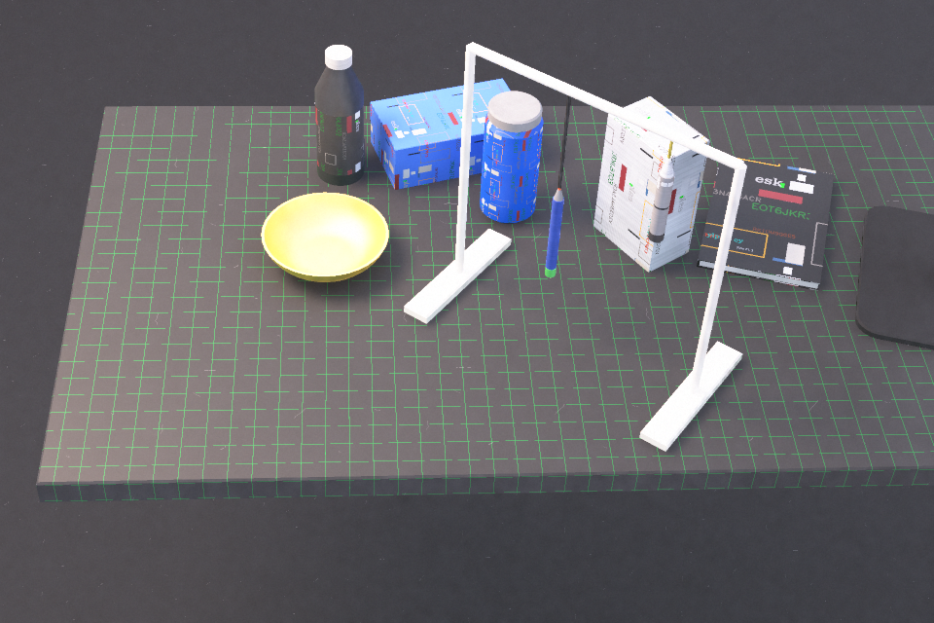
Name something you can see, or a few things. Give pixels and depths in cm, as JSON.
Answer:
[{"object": "marker", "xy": [662, 202], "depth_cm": 142.8}, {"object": "jar", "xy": [511, 157], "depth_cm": 167.5}]

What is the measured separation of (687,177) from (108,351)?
2.080 ft

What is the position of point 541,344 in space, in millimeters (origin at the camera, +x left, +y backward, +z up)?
(-78, -1613, -34)

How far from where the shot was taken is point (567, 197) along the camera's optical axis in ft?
5.867

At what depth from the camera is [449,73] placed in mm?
3174

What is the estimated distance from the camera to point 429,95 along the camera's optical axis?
181.8 cm

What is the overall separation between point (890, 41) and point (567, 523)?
60.81 inches

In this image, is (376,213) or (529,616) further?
(529,616)

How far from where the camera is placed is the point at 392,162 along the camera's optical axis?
176.6 cm

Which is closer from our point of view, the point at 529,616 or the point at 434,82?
the point at 529,616

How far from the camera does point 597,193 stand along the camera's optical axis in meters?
1.718

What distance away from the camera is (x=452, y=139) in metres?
1.761

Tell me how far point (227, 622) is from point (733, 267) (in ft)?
3.099

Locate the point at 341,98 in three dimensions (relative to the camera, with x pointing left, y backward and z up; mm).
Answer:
(140, -1702, 236)

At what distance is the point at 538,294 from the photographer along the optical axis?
1668 millimetres

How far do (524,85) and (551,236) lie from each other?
165.8cm

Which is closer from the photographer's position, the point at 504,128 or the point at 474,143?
the point at 504,128

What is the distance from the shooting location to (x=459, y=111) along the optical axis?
5.902 ft
